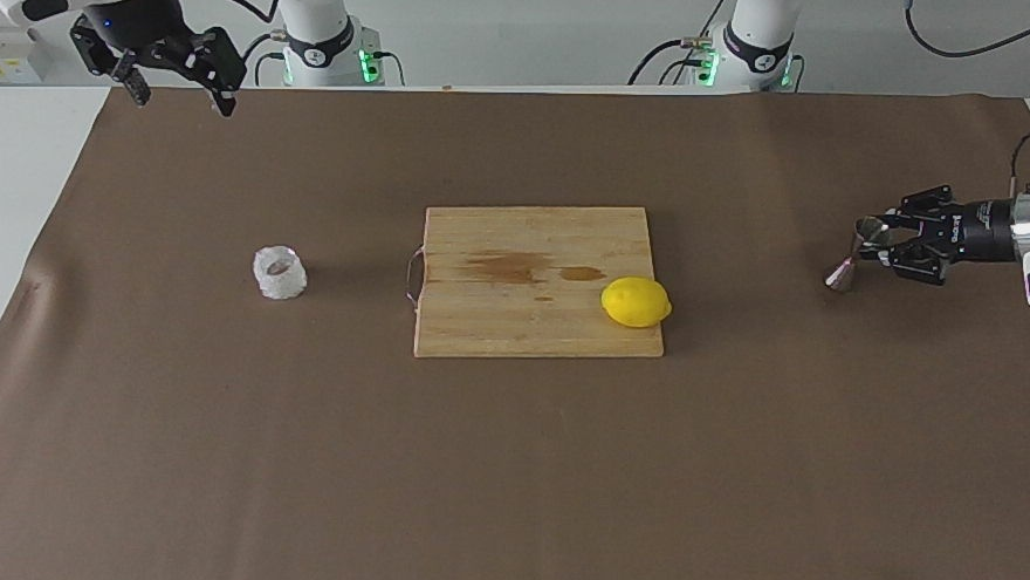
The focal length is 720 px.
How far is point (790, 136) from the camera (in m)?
1.19
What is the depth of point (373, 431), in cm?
89.6
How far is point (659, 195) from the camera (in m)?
1.12
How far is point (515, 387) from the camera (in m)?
0.93
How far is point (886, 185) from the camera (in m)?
1.13
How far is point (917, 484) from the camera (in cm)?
86.3
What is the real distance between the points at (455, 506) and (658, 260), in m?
0.44
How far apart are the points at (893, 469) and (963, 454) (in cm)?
9.5
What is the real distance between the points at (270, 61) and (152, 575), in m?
0.93
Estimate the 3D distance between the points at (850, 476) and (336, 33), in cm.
105.2
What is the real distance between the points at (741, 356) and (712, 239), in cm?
19.1
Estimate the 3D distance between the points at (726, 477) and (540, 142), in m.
0.59
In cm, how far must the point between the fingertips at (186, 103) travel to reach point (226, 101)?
5.6
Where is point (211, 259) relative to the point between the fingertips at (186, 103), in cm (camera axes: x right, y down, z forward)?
-10.4, 17.5, 29.8
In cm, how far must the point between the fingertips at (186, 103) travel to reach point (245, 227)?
36.1
